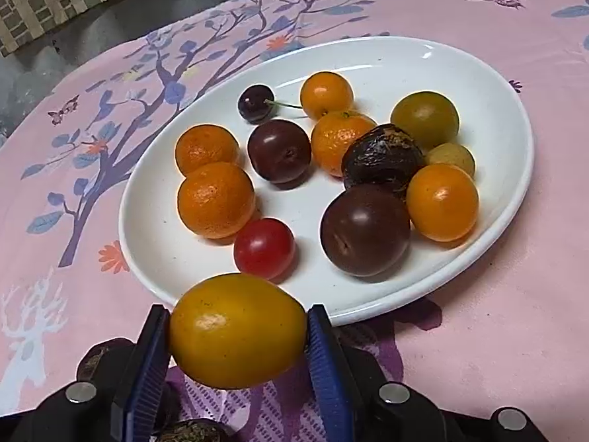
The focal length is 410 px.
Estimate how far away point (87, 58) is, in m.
1.198
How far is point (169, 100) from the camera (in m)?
0.430
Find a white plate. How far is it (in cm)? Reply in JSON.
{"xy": [164, 253], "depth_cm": 23.7}
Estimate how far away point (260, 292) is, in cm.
11.2
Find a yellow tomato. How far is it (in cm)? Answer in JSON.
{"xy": [238, 331], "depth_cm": 10.5}
